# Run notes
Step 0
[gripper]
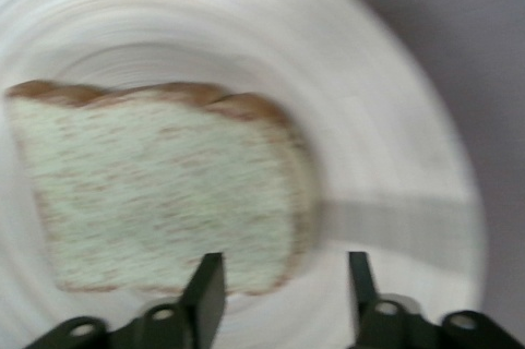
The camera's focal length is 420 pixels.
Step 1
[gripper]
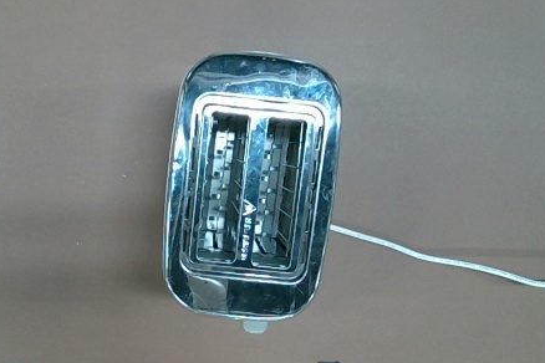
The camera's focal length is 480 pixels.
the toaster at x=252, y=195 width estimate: 6.1 inches
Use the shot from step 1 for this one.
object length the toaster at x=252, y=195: 9.8 inches
